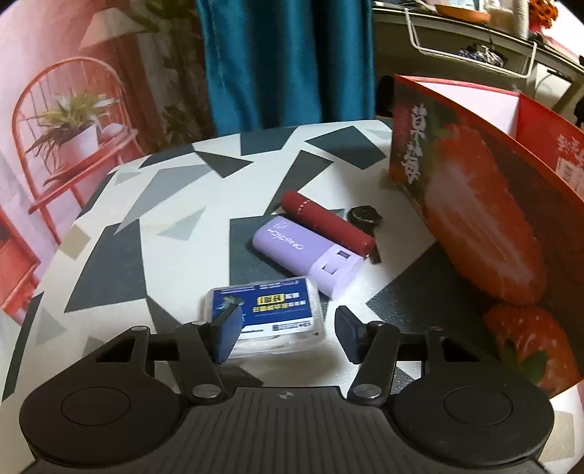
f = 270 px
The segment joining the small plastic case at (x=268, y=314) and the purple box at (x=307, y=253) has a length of six centimetres.
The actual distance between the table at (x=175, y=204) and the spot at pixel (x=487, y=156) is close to thirty-three centimetres.
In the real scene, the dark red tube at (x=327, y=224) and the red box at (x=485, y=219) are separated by thirteen centimetres, point to point.
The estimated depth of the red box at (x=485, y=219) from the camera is sixteen centimetres.
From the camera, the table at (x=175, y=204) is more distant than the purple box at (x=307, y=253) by twelve centimetres.
